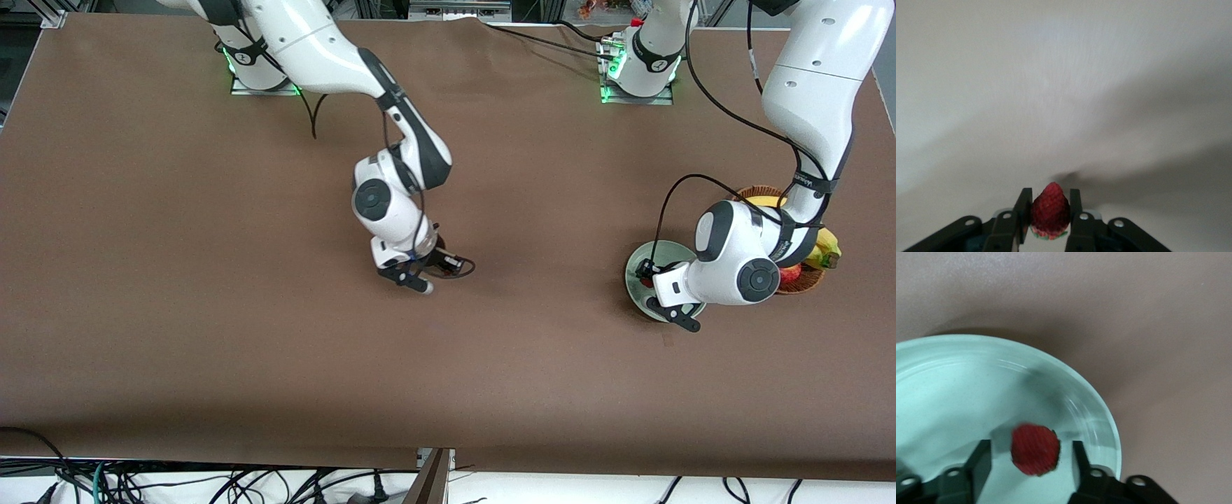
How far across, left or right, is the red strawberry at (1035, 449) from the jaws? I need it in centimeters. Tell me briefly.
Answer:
0.4 cm to the right, more or less.
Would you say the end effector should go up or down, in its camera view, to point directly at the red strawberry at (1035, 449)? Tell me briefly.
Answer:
Up, in its own frame.
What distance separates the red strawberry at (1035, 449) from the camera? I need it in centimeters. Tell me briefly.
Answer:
Estimated at 13.6 cm.
